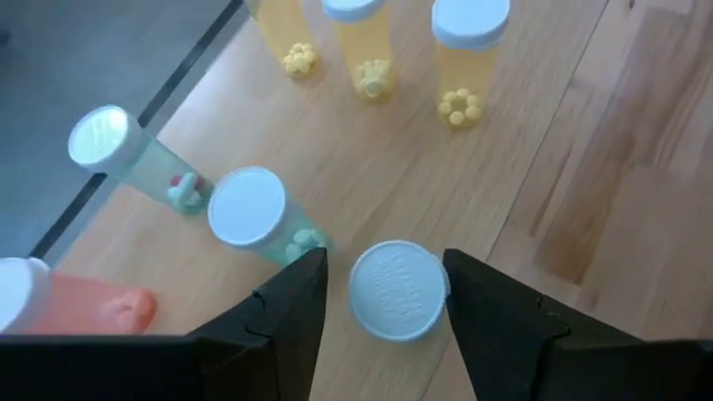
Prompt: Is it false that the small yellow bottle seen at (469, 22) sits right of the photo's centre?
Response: no

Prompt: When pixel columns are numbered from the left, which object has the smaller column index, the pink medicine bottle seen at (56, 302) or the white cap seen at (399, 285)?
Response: the pink medicine bottle

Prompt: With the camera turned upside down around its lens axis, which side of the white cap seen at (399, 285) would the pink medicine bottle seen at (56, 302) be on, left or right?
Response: right

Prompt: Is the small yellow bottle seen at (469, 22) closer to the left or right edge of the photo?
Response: right

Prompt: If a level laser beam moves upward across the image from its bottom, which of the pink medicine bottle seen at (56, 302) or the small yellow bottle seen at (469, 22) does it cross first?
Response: the pink medicine bottle

